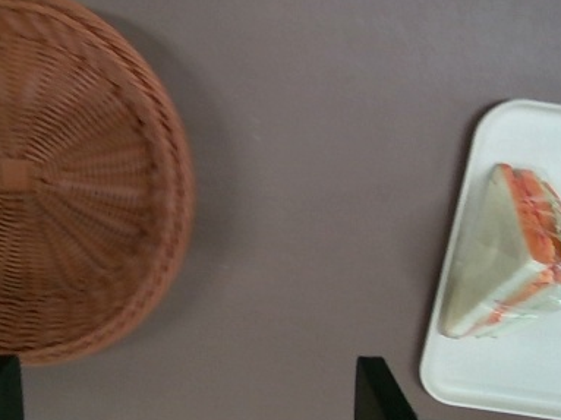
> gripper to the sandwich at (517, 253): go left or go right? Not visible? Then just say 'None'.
Right.
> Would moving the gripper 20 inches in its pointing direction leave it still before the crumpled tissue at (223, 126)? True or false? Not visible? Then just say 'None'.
None
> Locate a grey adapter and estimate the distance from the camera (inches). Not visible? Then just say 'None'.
None
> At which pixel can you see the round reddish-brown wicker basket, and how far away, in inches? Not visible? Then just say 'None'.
(5, 166), 18.3 inches
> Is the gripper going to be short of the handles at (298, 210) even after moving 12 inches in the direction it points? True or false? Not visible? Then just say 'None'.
None
